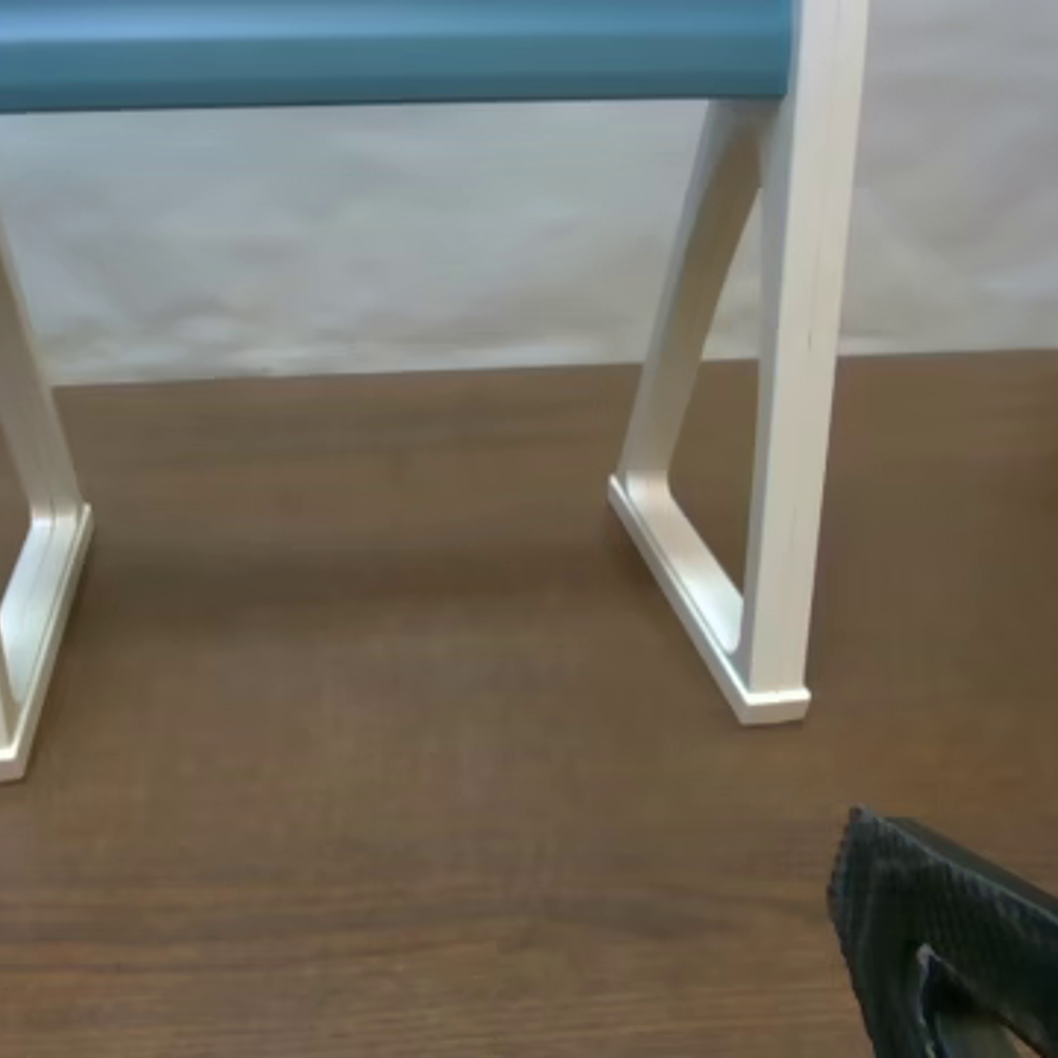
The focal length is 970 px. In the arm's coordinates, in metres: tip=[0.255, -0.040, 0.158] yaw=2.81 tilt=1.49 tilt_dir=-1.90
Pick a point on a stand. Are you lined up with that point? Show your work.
Stand: pixel (342, 45)
Where the gripper would land if lowered straight down: below the picture
Gap right in the picture ≈ -0.023 m
Gap up in the picture ≈ 0.242 m
Picture right, in the arm's axes = (cos(yaw), sin(yaw)) = (cos(2.81), sin(2.81)) = (-0.946, 0.326)
Picture up, in the arm's axes = (-sin(yaw), cos(yaw)) = (-0.326, -0.946)
Move = gap right × picture right + gap up × picture up = -0.023 × (-0.946, 0.326) + 0.242 × (-0.326, -0.946) = (-0.057, -0.236) m
Target = tip + move = (0.255, -0.040) + (-0.057, -0.236) = (0.198, -0.276) m
Length of the move = √((-0.057)² + (-0.236)²) = 0.243 m
Lined up (within 0.02 m)? 0.243 ≥ 0.02, so no
